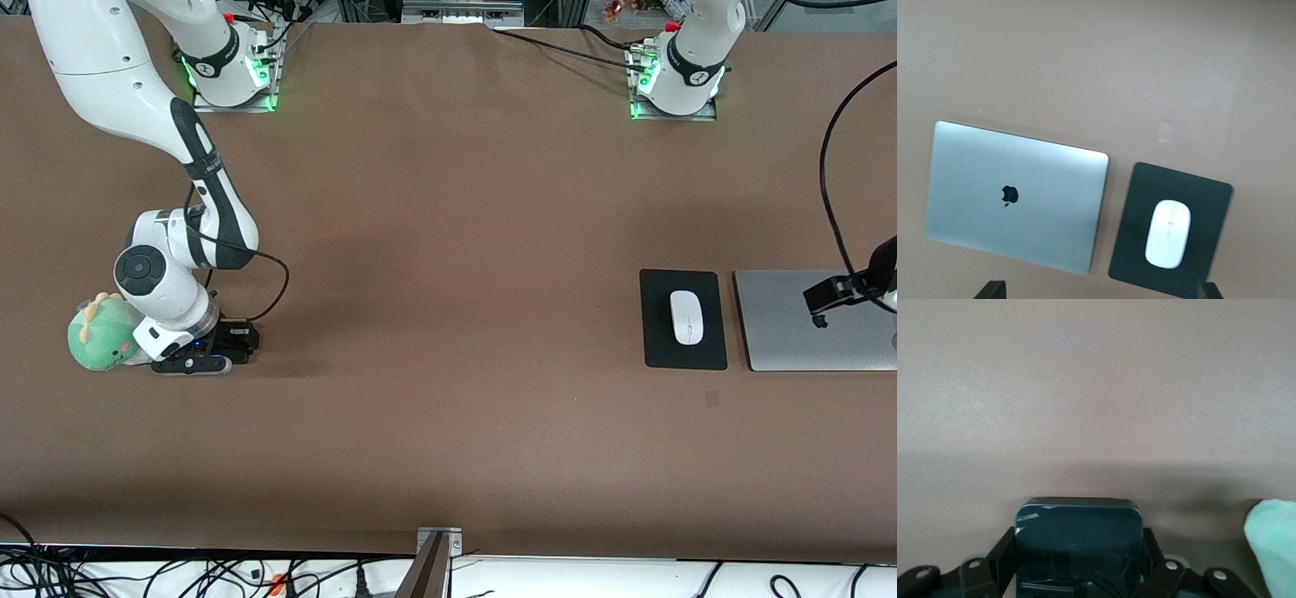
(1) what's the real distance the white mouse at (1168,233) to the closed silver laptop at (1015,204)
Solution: 10.3 inches
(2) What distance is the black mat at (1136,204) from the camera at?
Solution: 20.8 inches
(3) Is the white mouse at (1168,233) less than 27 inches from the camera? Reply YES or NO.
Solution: YES
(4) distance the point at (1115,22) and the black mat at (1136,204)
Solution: 11.5 inches
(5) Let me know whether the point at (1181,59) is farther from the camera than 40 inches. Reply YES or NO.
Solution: NO
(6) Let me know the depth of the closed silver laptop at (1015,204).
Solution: 22.0 inches
